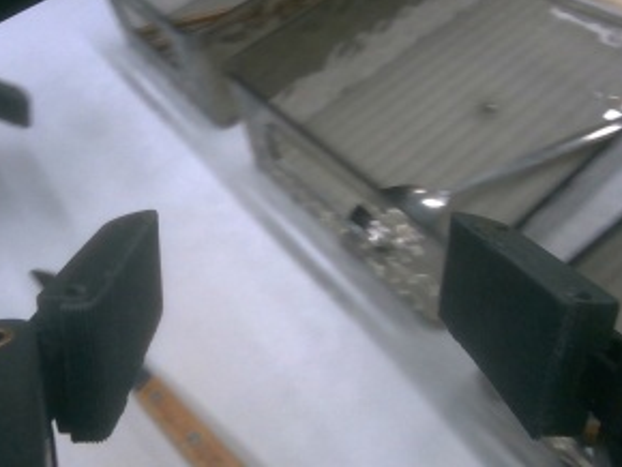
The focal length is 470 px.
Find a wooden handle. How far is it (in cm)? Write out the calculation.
Position in the image: (191, 435)
Endpoints: (172, 440), (196, 416)
Size in the image = sqrt((196 - 172)^2 + (440 - 416)^2) = 34 px
Physical size ≈ 1.5 cm
Distance = focal length * physical size / size in the image = 470 * 1.5 / 34 = 20.7 cm
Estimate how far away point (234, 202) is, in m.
0.281
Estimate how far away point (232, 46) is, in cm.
26.8
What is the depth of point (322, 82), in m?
0.291
